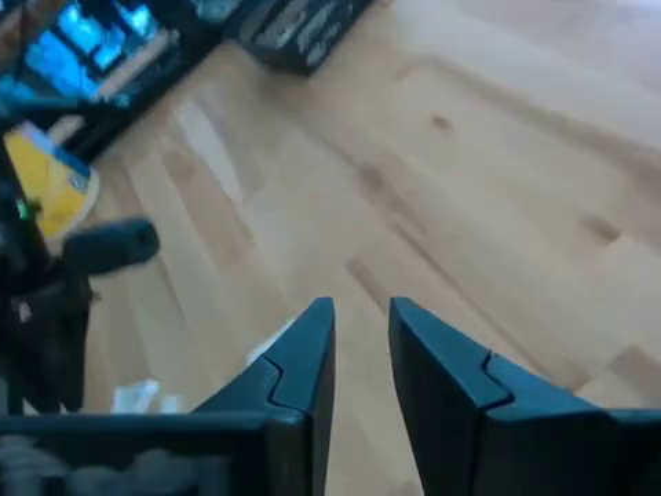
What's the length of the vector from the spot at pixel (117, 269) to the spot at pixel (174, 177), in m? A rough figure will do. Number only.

0.23

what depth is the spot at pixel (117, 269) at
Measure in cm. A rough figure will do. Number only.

27

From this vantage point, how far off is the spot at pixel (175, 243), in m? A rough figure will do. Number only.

0.43

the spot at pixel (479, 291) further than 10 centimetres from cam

Yes

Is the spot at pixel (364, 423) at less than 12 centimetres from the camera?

No

